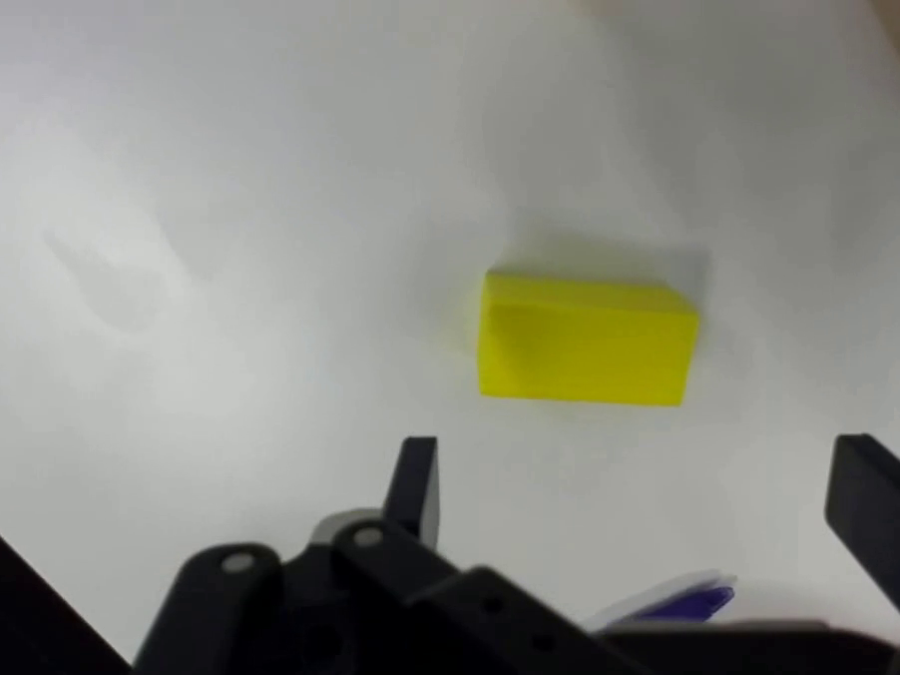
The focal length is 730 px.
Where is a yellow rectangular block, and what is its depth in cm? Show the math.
Pixel: (581, 340)
Edge pixels: (480, 333), (693, 349)
Size in the image = √((693 - 480)² + (349 - 333)²) = 214 px
True size ≈ 6.0 cm
Distance from the camera = focal length · true size / size in the image = 730 · 6.0 / 214 = 20.5 cm
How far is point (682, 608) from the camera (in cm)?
27.2
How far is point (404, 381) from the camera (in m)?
0.23
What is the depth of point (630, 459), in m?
0.25
